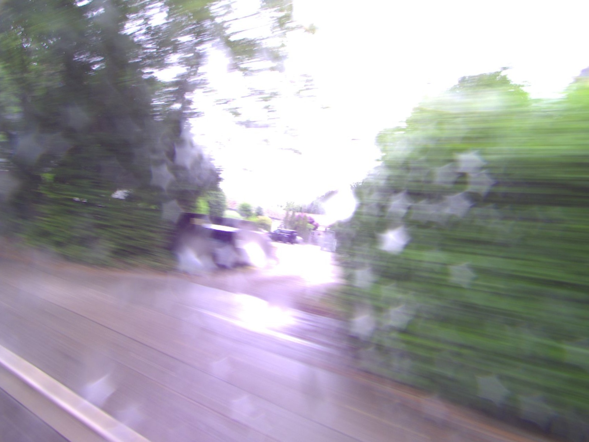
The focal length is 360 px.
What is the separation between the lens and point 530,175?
293cm

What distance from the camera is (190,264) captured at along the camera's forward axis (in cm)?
1125

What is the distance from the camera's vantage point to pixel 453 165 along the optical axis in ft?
11.7

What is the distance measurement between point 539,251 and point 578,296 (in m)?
0.39

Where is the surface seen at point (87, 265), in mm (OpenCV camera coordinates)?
(-5010, 1038, 8684)

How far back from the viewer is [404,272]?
3.81 meters

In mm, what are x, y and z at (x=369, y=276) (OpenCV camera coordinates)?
(872, 627, 4259)

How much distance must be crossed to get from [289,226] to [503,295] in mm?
57193

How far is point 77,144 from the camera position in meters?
8.43

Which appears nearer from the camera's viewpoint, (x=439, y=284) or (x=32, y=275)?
(x=439, y=284)

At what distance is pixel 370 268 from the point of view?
429 cm

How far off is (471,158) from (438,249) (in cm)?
86

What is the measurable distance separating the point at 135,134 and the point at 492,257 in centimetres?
872

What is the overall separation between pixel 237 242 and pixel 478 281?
34.4 feet

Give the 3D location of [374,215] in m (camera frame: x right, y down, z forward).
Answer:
(0.91, -0.06, 4.19)

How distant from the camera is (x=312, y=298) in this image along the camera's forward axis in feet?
29.5

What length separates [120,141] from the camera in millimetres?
8859

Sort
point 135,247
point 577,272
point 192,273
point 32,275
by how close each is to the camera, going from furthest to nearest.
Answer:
point 192,273 → point 135,247 → point 32,275 → point 577,272

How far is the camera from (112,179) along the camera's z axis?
361 inches

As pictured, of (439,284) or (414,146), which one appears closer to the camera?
(439,284)

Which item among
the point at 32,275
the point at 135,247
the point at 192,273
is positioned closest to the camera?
the point at 32,275

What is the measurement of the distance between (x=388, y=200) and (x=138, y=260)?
7.78 m

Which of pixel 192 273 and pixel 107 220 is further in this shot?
pixel 192 273
